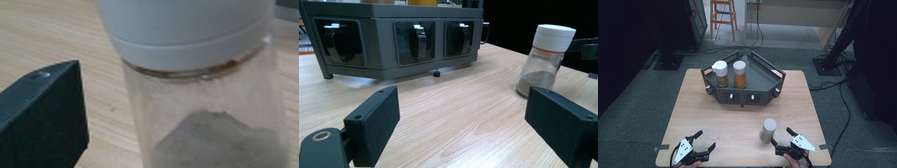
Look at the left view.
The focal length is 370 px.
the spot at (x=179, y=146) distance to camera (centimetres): 13
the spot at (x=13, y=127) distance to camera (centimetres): 7
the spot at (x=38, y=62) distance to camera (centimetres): 34
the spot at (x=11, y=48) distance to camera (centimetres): 37
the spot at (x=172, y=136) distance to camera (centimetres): 13
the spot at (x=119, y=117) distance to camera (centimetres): 25
